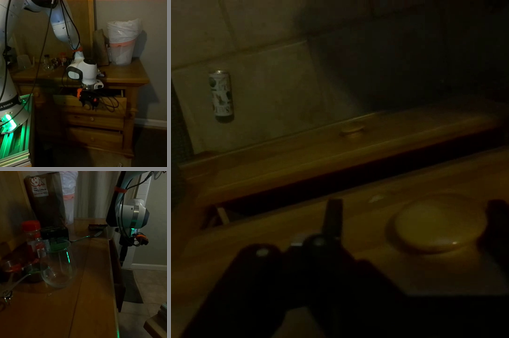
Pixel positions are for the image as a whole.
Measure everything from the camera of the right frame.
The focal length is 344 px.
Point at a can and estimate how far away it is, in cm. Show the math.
Location: (222, 95)
Edge pixels: (218, 70), (224, 121)
Apparent size = √((224 - 218)² + (121 - 70)²) = 51 px
Real size ≈ 10.5 cm
Depth = focal length · real size / apparent size = 344 · 10.5 / 51 = 70.8 cm
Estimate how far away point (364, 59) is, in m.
0.73
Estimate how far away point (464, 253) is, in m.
0.16
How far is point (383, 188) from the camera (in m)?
0.46
